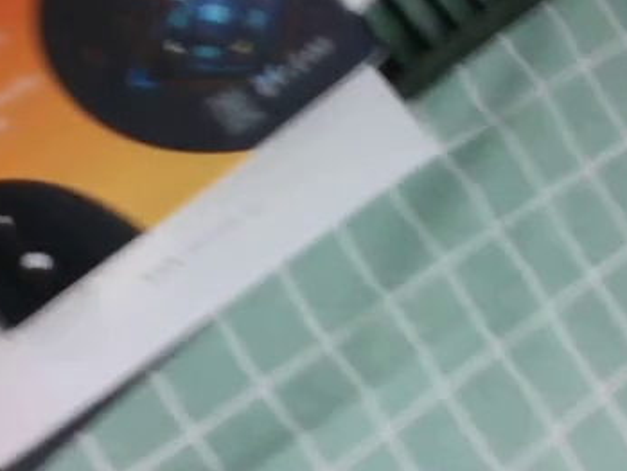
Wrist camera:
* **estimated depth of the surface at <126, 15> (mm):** 361
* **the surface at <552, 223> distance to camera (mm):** 577
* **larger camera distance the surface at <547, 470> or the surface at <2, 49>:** surface at <547, 470>
